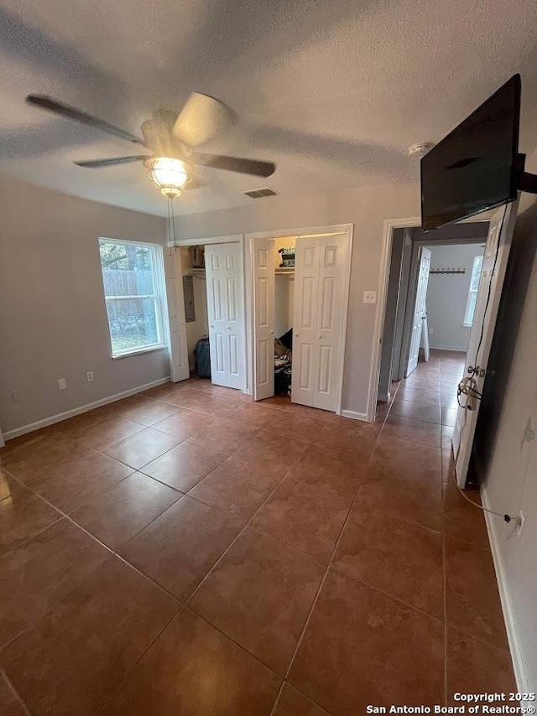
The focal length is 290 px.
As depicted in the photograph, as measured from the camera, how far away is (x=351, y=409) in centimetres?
334

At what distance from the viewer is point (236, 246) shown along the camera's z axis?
145 inches

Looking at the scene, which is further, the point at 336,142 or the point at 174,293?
the point at 174,293

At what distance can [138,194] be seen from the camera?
3.07 meters

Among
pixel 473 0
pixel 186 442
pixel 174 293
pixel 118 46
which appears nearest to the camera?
pixel 473 0

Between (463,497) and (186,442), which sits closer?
(463,497)

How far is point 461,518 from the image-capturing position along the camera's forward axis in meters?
1.92

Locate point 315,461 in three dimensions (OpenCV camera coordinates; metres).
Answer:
(0.42, 0.92, 2.53)

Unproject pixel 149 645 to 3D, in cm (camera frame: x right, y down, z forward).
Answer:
(-52, 125, 124)

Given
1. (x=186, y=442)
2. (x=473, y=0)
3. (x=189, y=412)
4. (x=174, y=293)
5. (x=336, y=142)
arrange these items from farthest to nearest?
(x=174, y=293)
(x=189, y=412)
(x=186, y=442)
(x=336, y=142)
(x=473, y=0)

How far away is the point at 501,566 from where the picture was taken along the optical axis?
1.51 metres

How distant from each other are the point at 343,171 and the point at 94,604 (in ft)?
10.8

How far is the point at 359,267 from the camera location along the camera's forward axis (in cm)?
298

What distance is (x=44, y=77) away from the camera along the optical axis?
1.33 metres

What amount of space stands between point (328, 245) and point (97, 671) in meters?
3.45

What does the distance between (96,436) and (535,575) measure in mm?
3351

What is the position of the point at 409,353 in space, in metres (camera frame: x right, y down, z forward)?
(2.35, -0.08, 4.78)

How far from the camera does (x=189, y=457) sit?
258 centimetres

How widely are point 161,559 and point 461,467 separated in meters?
2.20

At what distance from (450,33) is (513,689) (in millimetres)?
2533

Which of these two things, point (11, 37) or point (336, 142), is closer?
point (11, 37)

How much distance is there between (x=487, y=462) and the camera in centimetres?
216

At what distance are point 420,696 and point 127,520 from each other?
174 centimetres
